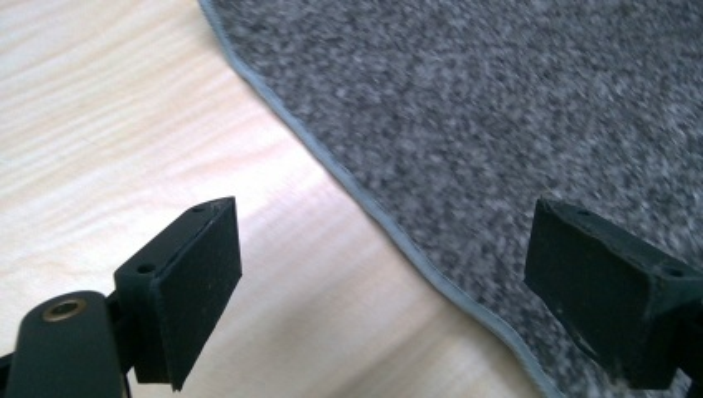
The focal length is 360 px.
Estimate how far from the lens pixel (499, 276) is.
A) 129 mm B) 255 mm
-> A) 129 mm
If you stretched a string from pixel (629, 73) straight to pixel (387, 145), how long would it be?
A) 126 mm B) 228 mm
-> A) 126 mm
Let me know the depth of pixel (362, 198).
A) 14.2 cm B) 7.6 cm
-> A) 14.2 cm
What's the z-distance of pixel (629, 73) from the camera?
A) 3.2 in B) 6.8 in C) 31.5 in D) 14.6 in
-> B) 6.8 in
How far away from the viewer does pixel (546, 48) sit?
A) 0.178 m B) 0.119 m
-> A) 0.178 m
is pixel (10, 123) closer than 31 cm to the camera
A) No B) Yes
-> B) Yes
